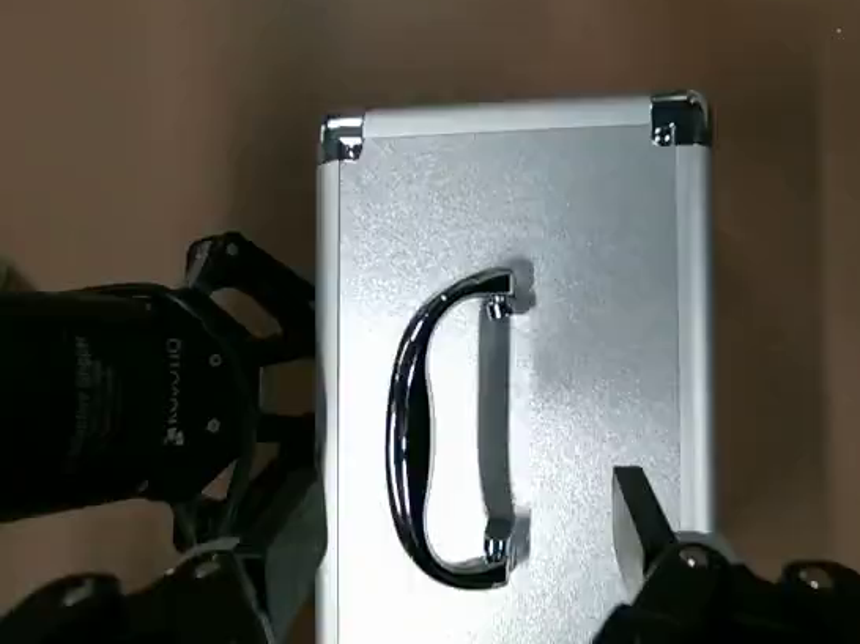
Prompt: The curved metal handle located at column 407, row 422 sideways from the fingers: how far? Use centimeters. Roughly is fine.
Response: Left by 3 centimeters

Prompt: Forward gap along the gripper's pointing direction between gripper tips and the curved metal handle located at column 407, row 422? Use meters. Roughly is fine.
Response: Approx. 0.07 meters

